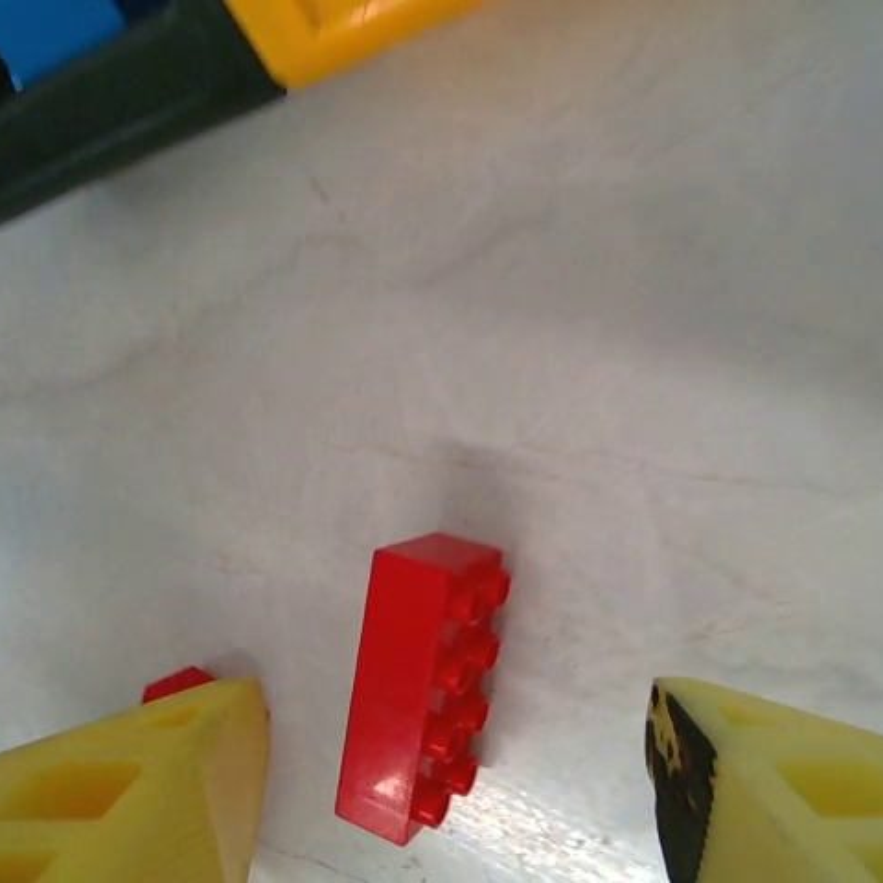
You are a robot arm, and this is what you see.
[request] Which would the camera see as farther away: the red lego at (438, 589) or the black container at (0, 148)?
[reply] The black container.
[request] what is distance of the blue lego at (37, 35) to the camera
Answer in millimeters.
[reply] Roughly 193 millimeters.
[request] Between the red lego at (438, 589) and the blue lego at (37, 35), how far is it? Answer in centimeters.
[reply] Roughly 18.2 centimeters.
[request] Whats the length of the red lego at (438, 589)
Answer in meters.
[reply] Roughly 0.069 meters.
